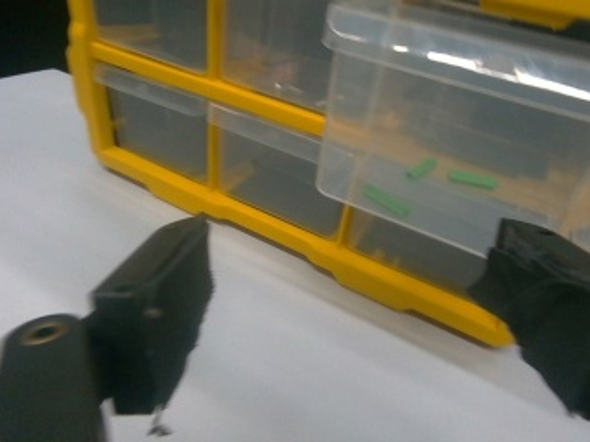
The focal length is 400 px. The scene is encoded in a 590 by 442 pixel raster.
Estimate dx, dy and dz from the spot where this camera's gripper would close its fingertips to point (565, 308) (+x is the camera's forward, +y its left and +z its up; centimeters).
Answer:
(-4.1, -3.7, -1.0)

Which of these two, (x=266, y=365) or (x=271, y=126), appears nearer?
(x=266, y=365)

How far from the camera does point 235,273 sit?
1.005ft

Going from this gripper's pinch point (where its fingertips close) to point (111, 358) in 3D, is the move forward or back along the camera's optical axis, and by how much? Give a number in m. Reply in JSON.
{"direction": "back", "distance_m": 0.044}

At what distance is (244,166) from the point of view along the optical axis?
31.8 centimetres

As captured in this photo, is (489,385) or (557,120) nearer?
(557,120)

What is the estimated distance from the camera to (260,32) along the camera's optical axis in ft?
0.86

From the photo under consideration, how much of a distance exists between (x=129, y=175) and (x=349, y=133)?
0.27 m

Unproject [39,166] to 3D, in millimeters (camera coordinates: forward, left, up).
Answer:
(390, 244, 52)

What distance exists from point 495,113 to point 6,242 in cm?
33.6

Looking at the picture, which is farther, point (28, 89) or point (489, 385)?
point (28, 89)

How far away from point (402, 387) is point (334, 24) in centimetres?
20.8

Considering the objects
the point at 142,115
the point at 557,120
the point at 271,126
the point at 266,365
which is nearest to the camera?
the point at 557,120

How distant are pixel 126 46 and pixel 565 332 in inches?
13.58

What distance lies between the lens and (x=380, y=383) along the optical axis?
243 mm

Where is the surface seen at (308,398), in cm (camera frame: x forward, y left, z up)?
(23.1, -0.8, -10.3)

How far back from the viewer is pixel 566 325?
0.07 metres

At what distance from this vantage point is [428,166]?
158 millimetres

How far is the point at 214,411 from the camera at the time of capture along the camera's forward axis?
0.22 meters

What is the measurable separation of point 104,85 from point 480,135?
323 mm

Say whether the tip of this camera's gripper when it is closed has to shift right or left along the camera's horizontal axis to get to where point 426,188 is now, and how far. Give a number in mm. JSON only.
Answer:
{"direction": "right", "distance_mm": 41}

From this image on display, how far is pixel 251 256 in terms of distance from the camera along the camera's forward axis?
0.32 metres

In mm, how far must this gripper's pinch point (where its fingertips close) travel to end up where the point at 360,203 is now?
70

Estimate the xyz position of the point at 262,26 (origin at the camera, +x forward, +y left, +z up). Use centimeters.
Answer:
(25.9, 2.1, 12.6)

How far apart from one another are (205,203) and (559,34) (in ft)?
0.87

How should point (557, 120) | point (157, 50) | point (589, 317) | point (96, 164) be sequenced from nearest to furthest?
point (589, 317)
point (557, 120)
point (157, 50)
point (96, 164)

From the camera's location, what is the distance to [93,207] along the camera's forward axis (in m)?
0.35
